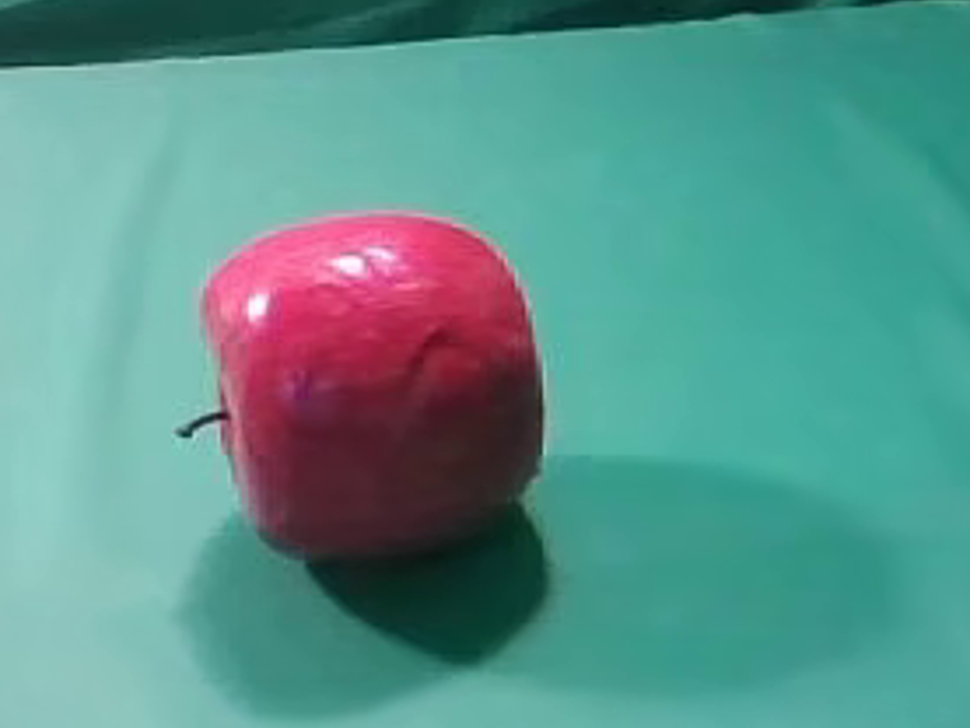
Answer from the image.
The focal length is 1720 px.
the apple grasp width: 67 millimetres
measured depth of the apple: 348 millimetres
